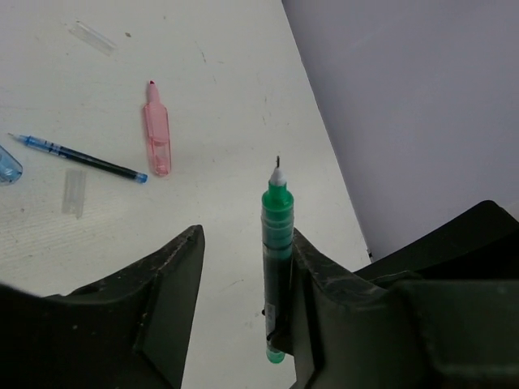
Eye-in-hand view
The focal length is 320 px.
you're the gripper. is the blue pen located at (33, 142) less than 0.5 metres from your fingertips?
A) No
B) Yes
B
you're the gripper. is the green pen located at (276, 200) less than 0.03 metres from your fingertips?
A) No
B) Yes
A
